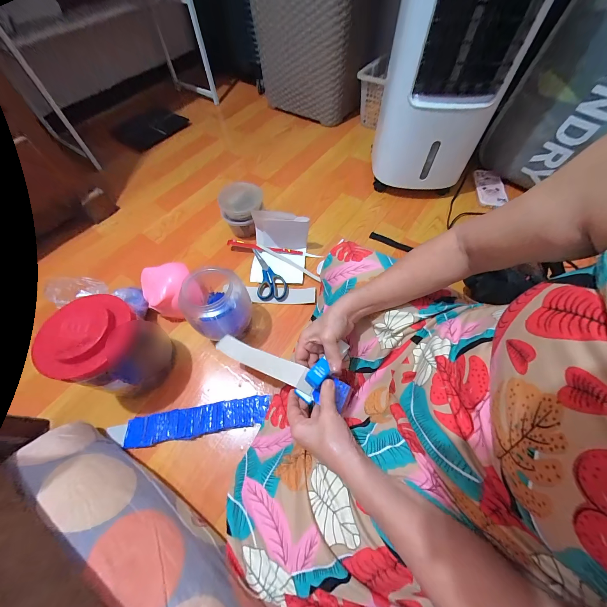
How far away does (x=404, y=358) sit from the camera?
0.411 m

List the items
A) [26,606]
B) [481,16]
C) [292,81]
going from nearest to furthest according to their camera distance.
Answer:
1. [26,606]
2. [481,16]
3. [292,81]

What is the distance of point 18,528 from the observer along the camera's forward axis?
0.886 feet

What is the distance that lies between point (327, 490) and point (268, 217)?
0.531 metres

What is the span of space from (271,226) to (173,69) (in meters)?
1.214

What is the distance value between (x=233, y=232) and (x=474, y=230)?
0.584 meters

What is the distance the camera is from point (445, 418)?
29.9 centimetres

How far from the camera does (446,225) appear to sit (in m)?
0.710

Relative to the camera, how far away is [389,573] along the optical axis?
0.276 metres

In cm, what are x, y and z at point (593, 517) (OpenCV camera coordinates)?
(18.1, 13.3, 15.9)

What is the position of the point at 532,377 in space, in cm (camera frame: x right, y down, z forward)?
(18.7, 6.0, 20.9)

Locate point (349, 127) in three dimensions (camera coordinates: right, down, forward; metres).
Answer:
(0.175, -0.675, 0.977)

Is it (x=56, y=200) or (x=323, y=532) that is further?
(x=56, y=200)

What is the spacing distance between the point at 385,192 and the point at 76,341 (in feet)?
2.680

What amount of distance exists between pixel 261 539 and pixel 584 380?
361 millimetres

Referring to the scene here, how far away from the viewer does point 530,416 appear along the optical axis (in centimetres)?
20.0

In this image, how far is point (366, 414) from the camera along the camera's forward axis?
42.1 centimetres

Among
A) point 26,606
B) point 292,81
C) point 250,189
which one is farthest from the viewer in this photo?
point 292,81

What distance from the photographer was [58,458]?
36.9 cm

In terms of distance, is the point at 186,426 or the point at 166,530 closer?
the point at 166,530

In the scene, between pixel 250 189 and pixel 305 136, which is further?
pixel 305 136

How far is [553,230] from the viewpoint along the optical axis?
0.237 metres

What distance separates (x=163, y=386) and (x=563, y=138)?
107.7cm
